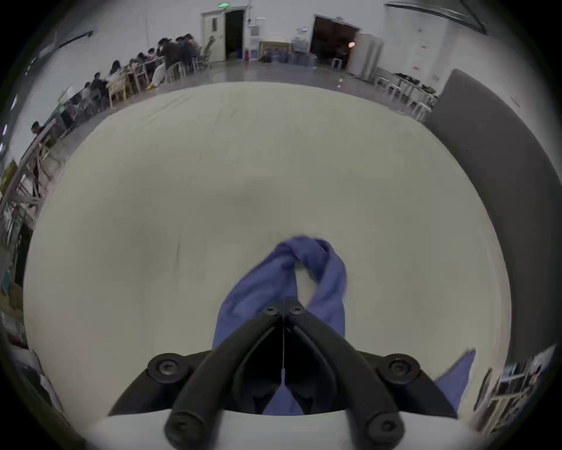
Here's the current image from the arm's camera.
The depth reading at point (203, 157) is 0.264 m.
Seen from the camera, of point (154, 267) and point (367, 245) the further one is point (367, 245).
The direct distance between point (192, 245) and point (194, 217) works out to 0.041 m.
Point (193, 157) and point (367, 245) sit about 0.327 m from each other.
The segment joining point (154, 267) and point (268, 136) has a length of 0.308 m.
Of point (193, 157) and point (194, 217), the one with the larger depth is point (193, 157).
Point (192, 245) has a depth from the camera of 0.186 m.
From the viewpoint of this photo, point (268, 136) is 0.311 m away.
